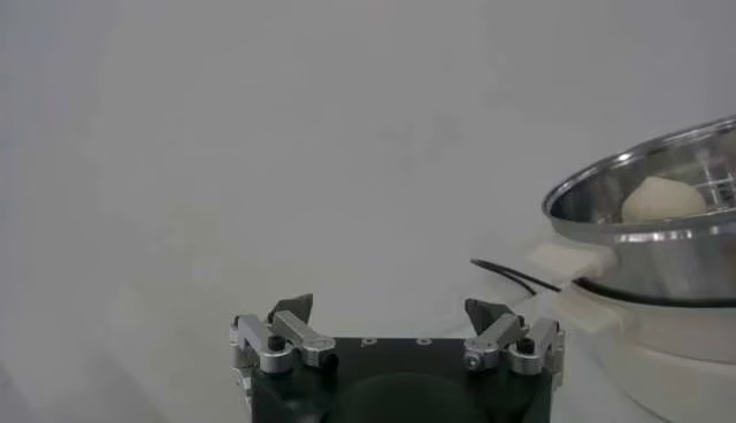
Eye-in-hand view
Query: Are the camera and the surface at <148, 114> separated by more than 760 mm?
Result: No
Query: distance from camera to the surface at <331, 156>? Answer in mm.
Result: 592 mm
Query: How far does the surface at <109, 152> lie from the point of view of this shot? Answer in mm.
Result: 529 mm
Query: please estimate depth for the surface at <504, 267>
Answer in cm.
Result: 67 cm
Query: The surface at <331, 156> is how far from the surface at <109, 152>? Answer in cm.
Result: 31 cm
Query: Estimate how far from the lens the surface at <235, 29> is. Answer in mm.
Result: 545 mm
